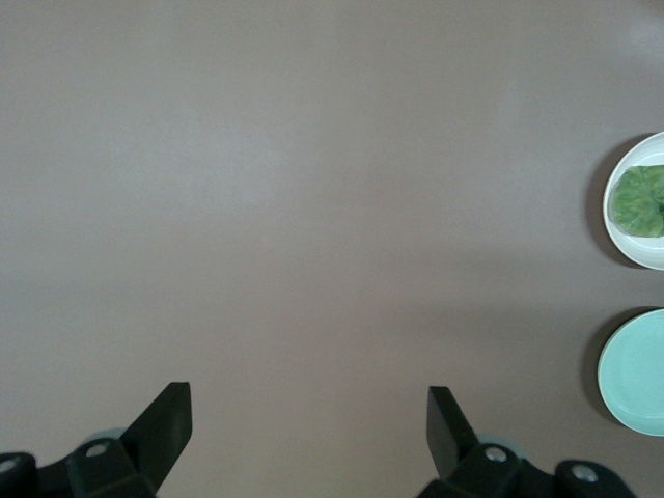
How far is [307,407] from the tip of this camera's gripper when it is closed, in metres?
0.50

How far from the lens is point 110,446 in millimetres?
106

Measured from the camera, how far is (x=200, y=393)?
0.63 m

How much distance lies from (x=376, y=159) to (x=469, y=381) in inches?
14.43

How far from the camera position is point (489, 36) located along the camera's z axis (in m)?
0.57

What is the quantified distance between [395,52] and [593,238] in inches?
15.73

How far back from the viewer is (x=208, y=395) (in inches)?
24.91

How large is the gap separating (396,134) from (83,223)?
49.4cm

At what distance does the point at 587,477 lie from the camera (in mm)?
93

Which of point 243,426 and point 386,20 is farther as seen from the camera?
point 243,426

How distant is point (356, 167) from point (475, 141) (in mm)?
178

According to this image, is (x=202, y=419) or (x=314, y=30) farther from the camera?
(x=202, y=419)

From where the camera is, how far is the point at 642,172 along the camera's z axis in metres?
0.57

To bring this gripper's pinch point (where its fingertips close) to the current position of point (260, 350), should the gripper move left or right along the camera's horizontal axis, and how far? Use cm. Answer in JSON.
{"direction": "left", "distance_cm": 10.5}

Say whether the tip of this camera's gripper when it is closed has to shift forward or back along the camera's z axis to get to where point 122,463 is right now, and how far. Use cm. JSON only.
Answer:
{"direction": "back", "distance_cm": 6.5}

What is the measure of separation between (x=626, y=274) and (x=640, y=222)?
79mm

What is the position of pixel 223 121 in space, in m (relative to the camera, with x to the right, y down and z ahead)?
(-0.165, -0.194, 0.592)

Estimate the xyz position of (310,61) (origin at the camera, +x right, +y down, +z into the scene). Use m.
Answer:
(-0.036, -0.278, 0.581)

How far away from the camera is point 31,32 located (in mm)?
587

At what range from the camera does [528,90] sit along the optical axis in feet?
1.89

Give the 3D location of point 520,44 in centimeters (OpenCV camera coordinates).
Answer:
(26.5, -30.0, 57.0)

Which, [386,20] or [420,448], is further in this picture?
[420,448]

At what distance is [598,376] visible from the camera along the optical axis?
583 mm

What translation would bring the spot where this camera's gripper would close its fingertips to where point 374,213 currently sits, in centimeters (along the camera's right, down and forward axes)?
(6.8, -12.2, 43.4)

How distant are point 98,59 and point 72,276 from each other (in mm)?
329
